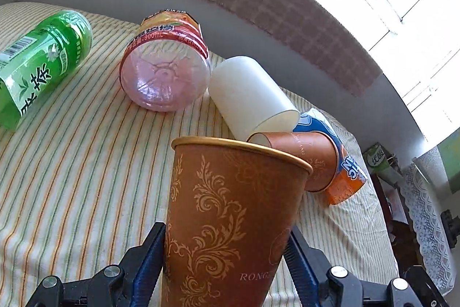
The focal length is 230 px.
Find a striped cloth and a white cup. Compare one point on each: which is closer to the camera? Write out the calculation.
Striped cloth: at (57, 195), depth ≈ 12.3 cm
White cup: at (252, 104), depth ≈ 20.7 cm
Compare the depths: 12.3 < 20.7
Closer: striped cloth
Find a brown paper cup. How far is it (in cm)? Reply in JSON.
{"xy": [236, 195], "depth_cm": 7.8}
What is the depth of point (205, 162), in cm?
8.1
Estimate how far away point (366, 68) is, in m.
0.469
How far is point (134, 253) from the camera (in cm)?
8.4
